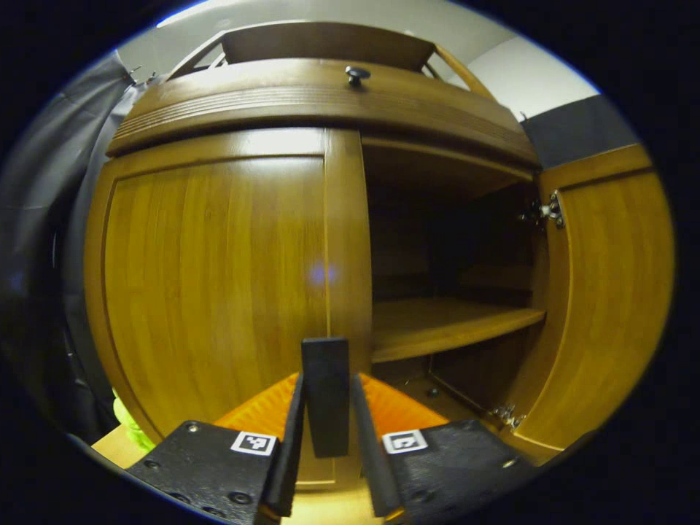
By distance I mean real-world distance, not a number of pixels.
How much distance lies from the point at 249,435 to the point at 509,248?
0.388 metres

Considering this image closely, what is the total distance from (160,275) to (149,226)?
0.152 feet

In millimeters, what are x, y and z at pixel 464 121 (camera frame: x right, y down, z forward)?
(132, -176, 190)

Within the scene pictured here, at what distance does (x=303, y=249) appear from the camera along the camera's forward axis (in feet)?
0.524

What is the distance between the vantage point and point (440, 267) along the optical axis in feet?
1.684

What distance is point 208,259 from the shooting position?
0.471 ft

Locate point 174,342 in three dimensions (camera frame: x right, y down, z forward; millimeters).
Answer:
(-135, 71, 133)

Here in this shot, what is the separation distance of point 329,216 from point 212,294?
0.106 m

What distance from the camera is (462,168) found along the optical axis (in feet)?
0.754

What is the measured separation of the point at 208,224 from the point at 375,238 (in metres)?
0.412

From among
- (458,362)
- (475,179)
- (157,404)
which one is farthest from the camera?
(458,362)

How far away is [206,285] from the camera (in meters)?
0.143

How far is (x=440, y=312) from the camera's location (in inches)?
12.89

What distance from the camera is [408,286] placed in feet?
1.769

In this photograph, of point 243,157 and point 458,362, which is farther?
point 458,362

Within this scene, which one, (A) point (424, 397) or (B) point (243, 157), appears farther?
(A) point (424, 397)

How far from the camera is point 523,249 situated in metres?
0.271

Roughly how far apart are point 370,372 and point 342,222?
13.3 centimetres

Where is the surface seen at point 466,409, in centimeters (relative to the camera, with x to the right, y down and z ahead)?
(26.4, 35.5, 36.1)

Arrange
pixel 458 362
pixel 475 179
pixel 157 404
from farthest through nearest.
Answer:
pixel 458 362 → pixel 475 179 → pixel 157 404

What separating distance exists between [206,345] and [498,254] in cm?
40.9

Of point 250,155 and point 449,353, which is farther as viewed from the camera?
point 449,353

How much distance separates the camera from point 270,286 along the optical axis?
0.154m
